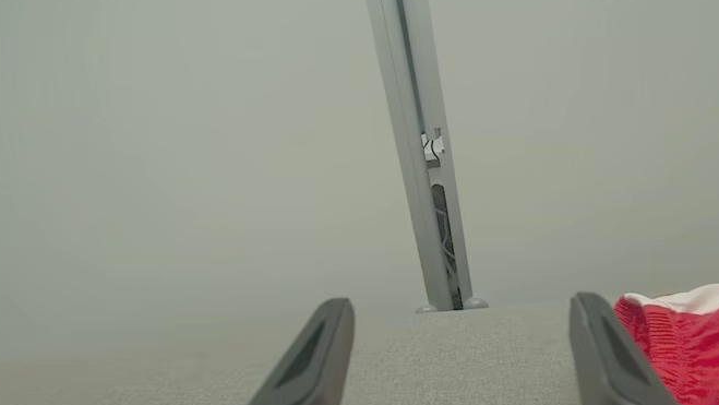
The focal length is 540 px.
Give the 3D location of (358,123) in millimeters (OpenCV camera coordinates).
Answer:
(1, -104, 741)

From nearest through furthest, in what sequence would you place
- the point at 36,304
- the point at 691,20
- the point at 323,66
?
the point at 691,20 → the point at 323,66 → the point at 36,304

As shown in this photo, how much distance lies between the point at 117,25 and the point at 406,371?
2.084 feet

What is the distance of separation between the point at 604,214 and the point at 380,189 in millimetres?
311

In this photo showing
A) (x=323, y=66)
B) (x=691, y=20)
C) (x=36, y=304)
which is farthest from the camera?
(x=36, y=304)

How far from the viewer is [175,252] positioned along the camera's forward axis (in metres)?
0.873

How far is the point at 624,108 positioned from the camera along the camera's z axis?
2.124 feet

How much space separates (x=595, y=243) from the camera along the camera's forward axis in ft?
2.330

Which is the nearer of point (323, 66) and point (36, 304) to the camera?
point (323, 66)

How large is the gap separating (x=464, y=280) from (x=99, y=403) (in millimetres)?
479

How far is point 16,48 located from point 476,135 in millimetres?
651

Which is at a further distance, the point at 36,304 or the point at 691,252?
the point at 36,304

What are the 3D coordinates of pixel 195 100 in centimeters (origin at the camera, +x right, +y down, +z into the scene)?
(-21.8, -13.7, 79.0)

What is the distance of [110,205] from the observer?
878 mm

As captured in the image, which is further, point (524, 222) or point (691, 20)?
point (524, 222)

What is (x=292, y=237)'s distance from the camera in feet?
2.676

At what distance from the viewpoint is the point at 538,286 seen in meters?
0.753

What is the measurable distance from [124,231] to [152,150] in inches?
5.64

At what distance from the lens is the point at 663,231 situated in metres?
0.677

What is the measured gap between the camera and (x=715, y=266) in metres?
0.671

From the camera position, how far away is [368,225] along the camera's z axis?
0.780 meters

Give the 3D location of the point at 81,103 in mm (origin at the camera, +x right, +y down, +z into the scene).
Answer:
(-386, -139, 837)

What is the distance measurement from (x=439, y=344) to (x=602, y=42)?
0.438 meters
